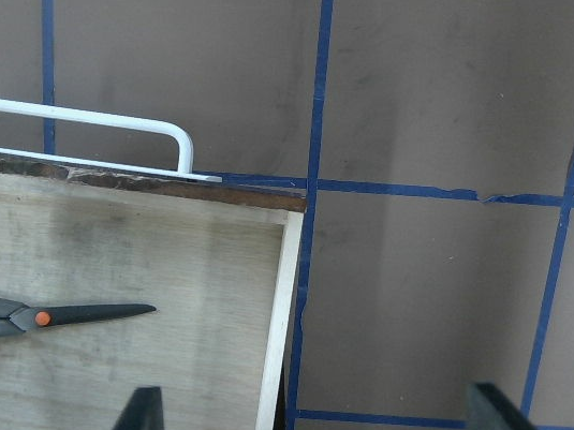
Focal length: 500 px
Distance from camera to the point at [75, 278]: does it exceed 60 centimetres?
No
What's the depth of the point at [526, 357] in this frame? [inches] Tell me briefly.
The estimated depth of the point at [526, 357] from the camera is 19.5 inches.
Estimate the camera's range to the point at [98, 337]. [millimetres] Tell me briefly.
Measured from the camera, the point at [98, 337] is 351 millimetres away.
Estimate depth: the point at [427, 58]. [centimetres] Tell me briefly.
The range from the camera to the point at [427, 58] is 43.4 centimetres.
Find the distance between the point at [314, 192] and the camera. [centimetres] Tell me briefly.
The depth of the point at [314, 192] is 45.9 centimetres.
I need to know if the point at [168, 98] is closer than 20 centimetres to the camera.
No
